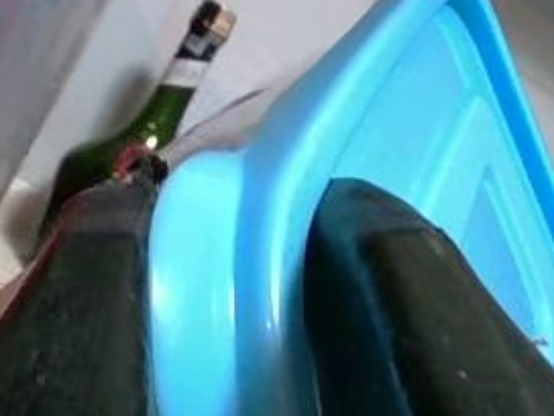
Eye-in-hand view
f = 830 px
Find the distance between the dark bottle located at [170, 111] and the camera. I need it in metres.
The dark bottle located at [170, 111] sits about 0.594 m away.
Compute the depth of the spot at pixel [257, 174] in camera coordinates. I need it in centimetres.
Its depth is about 9.0 cm.
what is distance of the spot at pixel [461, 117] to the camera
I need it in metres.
Around 0.183 m.
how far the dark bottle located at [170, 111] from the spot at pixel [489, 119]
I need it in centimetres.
About 41.9 cm apart.
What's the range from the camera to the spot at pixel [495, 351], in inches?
Roughly 2.6 in from the viewpoint.
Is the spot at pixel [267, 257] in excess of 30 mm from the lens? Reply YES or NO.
YES
